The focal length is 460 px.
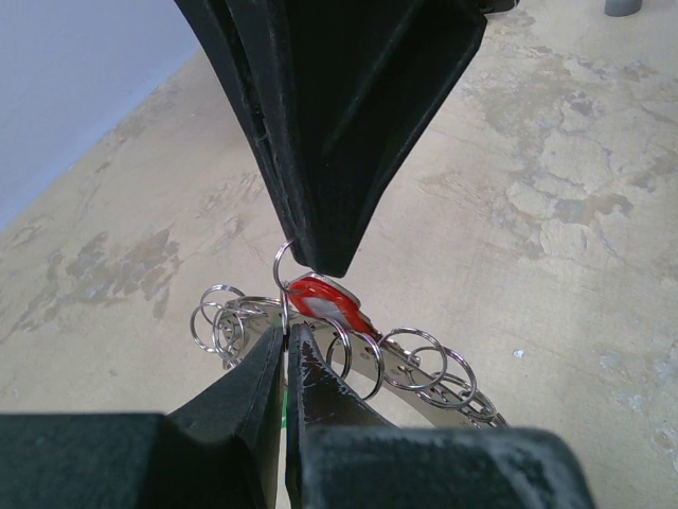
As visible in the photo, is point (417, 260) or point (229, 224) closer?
point (417, 260)

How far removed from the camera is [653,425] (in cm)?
22.9

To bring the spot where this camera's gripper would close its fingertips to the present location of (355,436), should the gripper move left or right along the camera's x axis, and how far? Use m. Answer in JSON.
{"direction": "right", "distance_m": 0.018}

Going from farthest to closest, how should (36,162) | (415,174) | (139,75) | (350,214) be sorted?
(139,75) → (36,162) → (415,174) → (350,214)

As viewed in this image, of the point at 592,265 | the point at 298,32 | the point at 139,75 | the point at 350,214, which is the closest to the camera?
the point at 298,32

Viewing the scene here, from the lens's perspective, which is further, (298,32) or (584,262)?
(584,262)

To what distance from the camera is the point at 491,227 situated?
34.0cm

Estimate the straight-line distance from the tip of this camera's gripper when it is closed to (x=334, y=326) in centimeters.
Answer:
1.5

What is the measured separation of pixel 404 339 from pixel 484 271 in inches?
2.94

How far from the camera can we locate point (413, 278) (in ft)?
1.072

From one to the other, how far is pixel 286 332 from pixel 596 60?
17.75 inches

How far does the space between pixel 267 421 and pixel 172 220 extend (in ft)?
1.357

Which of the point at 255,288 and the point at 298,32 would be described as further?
the point at 255,288

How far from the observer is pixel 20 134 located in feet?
1.907

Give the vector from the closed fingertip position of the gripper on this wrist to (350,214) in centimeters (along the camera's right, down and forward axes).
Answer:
(1.9, -3.8, -1.9)

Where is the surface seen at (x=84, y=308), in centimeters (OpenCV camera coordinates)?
(-23.3, 4.9, 40.0)

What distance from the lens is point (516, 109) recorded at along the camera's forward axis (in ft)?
1.395

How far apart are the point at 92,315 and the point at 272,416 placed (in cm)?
37.4

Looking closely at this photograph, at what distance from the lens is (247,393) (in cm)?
8.6

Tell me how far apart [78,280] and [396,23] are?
1.398 feet

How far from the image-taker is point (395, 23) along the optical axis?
0.353ft

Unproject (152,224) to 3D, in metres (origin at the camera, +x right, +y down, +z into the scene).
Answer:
(-0.194, -0.031, 0.461)

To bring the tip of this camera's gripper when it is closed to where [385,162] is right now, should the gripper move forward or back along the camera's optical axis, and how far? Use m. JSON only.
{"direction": "back", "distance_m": 0.018}

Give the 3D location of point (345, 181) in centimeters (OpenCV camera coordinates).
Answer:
(0.2, -2.0, 12.4)

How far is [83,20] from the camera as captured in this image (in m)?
0.627

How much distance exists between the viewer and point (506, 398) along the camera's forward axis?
0.835ft

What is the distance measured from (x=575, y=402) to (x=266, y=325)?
17.6 centimetres
